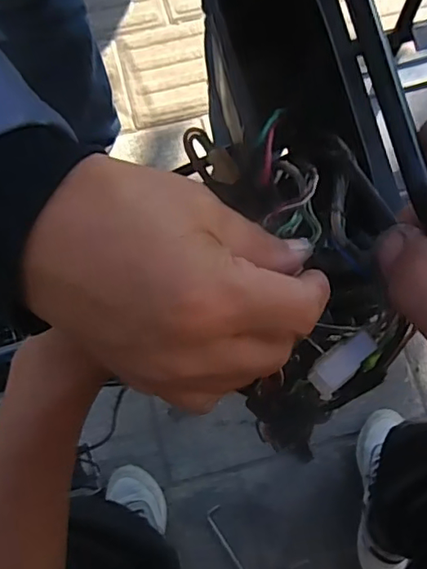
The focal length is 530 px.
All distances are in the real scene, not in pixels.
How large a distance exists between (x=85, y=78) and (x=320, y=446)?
2.288 feet

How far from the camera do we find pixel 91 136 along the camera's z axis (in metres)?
0.965

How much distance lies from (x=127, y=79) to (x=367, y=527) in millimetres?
974

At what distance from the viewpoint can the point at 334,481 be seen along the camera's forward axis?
0.827 meters

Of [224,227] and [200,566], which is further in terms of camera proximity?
[200,566]

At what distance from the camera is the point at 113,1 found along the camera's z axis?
4.246ft

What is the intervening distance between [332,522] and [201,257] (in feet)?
2.565

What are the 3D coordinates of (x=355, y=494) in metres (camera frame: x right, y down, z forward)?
(0.236, 0.349, 0.815)

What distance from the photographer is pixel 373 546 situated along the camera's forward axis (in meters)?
0.726

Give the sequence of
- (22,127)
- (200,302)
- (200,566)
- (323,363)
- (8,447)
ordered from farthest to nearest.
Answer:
(200,566) → (8,447) → (323,363) → (22,127) → (200,302)

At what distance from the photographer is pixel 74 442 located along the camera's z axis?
31.9 cm

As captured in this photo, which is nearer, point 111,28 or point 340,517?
point 340,517

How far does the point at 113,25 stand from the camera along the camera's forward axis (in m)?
1.263

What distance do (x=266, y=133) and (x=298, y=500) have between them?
2.371 feet

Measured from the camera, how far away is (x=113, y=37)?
1240mm

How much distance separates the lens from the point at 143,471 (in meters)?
0.839

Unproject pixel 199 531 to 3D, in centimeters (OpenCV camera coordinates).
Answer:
(-2.4, 41.3, 82.8)

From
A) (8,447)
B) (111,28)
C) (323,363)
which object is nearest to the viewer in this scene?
(323,363)

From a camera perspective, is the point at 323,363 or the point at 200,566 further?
the point at 200,566

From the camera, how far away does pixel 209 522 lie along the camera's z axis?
0.828 meters

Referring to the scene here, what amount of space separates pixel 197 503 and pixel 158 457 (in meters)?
0.102

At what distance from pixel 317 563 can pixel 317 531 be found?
0.052m

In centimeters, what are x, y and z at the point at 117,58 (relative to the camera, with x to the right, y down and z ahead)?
(-19.0, -44.5, 120.5)
